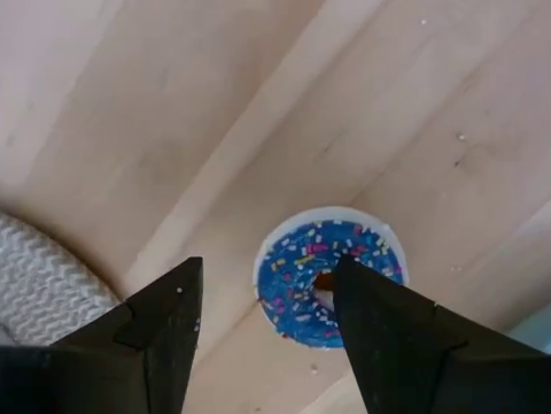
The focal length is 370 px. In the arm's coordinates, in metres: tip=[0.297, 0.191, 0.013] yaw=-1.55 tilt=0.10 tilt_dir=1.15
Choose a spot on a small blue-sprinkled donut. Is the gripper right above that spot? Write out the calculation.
Small blue-sprinkled donut: pixel (327, 291)
Going straight down, the gripper lands at: (270, 267)
Gap right in the image ~ 0.018 m
Gap up in the image ~ -0.008 m
Image right, in the arm's axes = (cos(yaw), sin(yaw)) = (cos(-1.55), sin(-1.55)) = (0.021, -1.000)
Image up, in the arm's axes = (-sin(yaw), cos(yaw)) = (1.000, 0.021)
Move = gap right * image right + gap up * image up = 0.018 * (0.021, -1.000) + (-0.008) * (1.000, 0.021) = (-0.008, -0.018) m
New position = tip + move = (0.297, 0.191) + (-0.008, -0.018) = (0.289, 0.173) m
Length of the move = sqrt((-0.008)**2 + (-0.018)**2) = 0.01970 m
Lined up (within 0.02 m)? 0.01970 < 0.02, so yes
